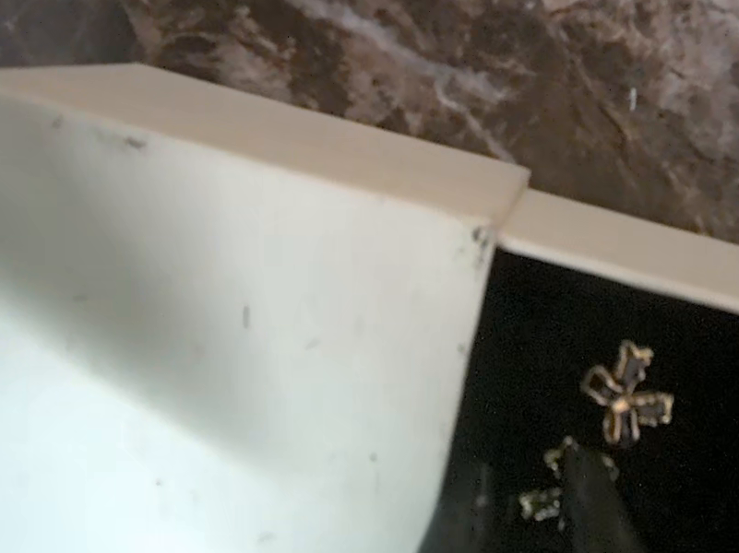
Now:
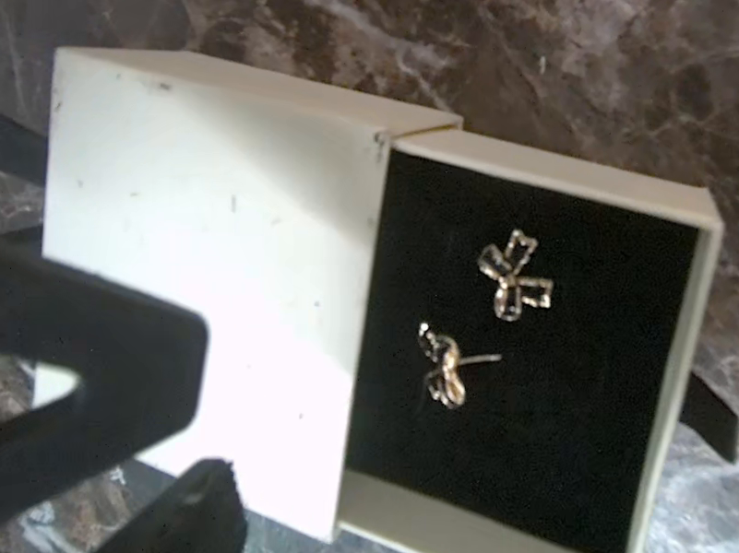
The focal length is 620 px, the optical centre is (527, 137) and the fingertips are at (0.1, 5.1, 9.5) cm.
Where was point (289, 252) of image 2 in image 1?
[333, 386]
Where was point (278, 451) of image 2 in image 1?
out of view
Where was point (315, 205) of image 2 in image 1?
[377, 324]
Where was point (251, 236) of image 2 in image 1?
[274, 363]
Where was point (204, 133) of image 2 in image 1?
[199, 213]
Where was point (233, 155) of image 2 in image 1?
[247, 247]
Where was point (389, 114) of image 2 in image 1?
[466, 187]
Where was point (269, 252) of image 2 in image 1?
[303, 387]
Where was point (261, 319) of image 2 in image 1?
[289, 477]
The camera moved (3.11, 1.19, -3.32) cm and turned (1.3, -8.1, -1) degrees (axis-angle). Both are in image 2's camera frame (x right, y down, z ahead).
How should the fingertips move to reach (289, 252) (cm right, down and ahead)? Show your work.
In image 1: (333, 386)
Lens distortion: small
Without the rotation = (333, 386) rotated by (-1.3, 8.1, 1) degrees = (420, 391)
Parallax in y = 391 - 252 = 139 px
Pixels from centre = 391 - 137 = 254 px
Depth = (focal length * move down - pixels from centre * move ahead) / parallax = (620 * 1.19 - 254 * (-3.32)) / 139 = (737.8 - (-843.28)) / 139 = 1581.08 / 139 = 11.4 cm
Right of the camera = (x - centre x) * depth / focal length = (289 - 527) * 11.4 / 620 = -4.4 cm
Down from the camera = (y - centre y) * depth / focal length = (252 - 137) * 11.4 / 620 = 2.1 cm
From the fingertips = (right, down, depth) - fingertips = (-4.4, 2.1, 11.4) - (0.1, 5.1, 9.5) = (-4.5, -3.0, 1.9) cm
Between the fingers? no
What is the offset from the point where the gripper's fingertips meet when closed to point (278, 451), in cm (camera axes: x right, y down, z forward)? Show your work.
In image 1: out of view, so can't triangulate
Estimated depth: about 12.4 cm
Right of the camera: about -5.0 cm
Down from the camera: about 5.9 cm
From the fingertips = (right, down, depth) - fingertips = (-5.0, 5.9, 12.4) - (0.1, 5.1, 9.5) = (-5.1, 0.8, 2.9) cm
Between the fingers? no
